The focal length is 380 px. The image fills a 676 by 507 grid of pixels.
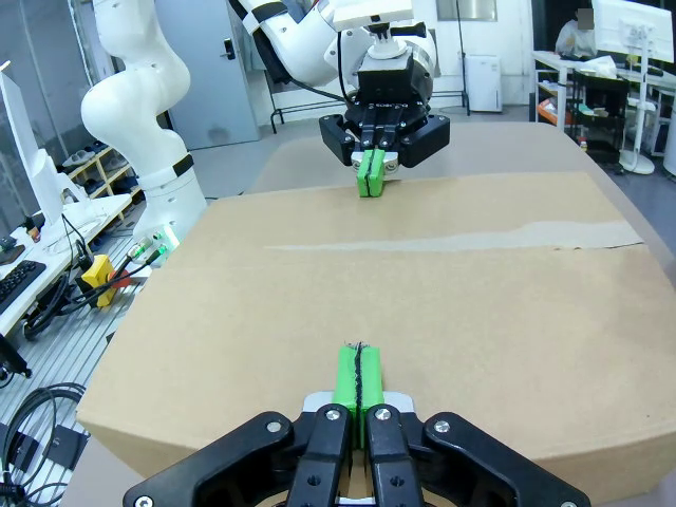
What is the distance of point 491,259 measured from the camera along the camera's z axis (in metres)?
0.205

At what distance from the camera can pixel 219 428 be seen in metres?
0.147

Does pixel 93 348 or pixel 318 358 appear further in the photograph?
pixel 93 348

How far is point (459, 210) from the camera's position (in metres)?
0.268

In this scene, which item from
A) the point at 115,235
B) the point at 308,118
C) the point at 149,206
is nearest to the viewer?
the point at 149,206

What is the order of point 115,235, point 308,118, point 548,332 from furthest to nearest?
point 308,118 → point 115,235 → point 548,332

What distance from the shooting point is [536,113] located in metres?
2.887

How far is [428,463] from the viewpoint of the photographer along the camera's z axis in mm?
91

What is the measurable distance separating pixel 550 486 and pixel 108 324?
742 millimetres

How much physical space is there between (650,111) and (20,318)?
153.34 inches

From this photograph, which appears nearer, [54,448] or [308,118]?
[54,448]

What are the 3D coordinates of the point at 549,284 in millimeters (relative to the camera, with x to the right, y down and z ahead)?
(109, 12, 178)

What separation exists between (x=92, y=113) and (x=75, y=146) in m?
3.118

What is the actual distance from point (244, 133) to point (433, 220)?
3.898 m

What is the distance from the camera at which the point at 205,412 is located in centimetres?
15.4

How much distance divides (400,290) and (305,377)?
0.068m

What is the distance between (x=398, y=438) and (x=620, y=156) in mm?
3274

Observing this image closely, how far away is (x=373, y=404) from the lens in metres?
0.112

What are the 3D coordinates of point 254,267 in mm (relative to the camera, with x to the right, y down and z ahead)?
(-55, 4, 245)

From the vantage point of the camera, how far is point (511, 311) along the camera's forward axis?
0.169 meters

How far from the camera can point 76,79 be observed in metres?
2.609

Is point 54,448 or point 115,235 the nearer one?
point 54,448

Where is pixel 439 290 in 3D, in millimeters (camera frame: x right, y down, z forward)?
(51, 15, 190)
